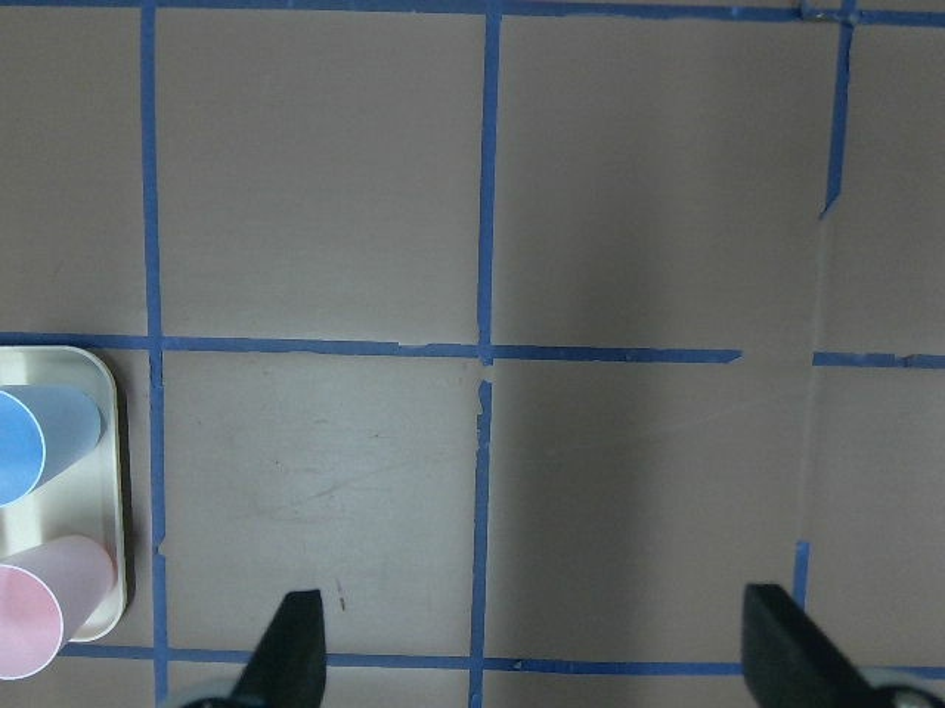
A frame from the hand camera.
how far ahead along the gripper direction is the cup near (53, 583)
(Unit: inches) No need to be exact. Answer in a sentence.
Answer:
Along the gripper's pointing direction, the cup near (53, 583) lies ahead of the fingertips by 10 inches.
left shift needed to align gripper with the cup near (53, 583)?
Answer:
yes
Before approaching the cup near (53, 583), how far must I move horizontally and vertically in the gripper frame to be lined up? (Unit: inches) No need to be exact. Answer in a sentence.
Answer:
The in-plane displacement from the gripper axis to the cup near (53, 583) amounts to 11 inches left and 5 inches down.
